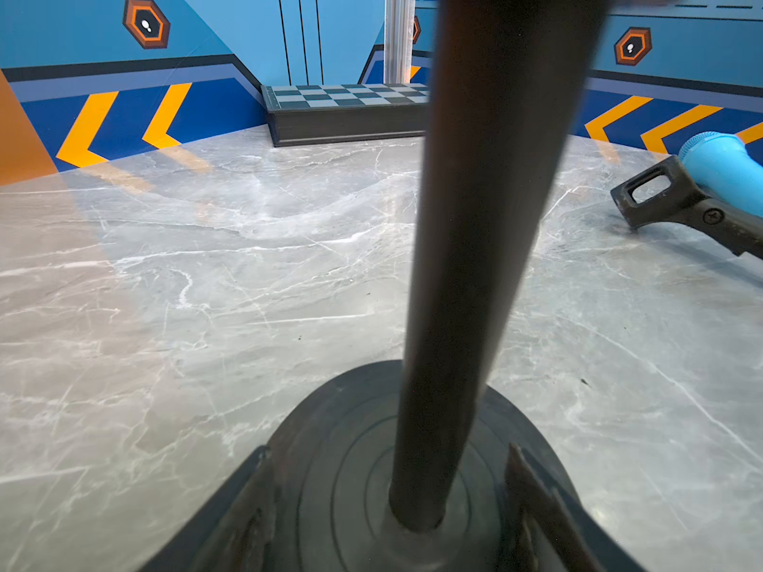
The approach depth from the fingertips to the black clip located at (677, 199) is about 17.4 cm.
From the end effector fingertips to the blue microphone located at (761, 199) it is 37.4 cm.
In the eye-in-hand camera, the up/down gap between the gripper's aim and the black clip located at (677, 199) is 3.2 cm up.
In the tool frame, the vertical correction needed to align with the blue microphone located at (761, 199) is 2.4 cm up.
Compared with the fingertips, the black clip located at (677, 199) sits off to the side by 21.1 cm right.
